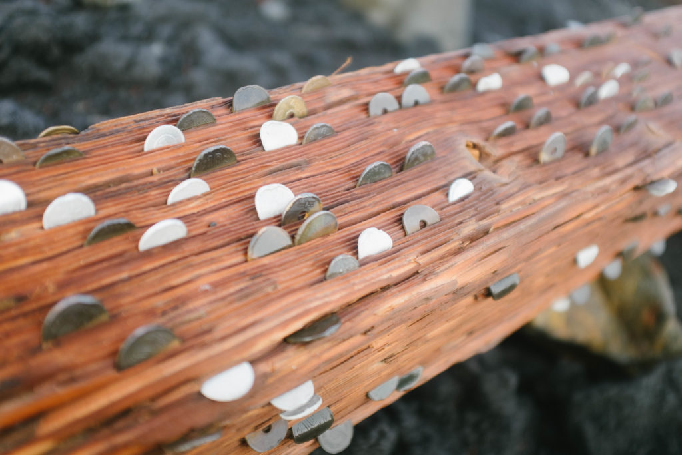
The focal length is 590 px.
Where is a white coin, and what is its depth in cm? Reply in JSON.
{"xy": [230, 383], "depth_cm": 21.3}
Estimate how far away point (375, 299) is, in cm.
24.7
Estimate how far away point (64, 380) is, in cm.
19.4
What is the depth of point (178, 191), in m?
0.255
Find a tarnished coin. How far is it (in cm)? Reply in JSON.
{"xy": [72, 316], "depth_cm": 20.2}
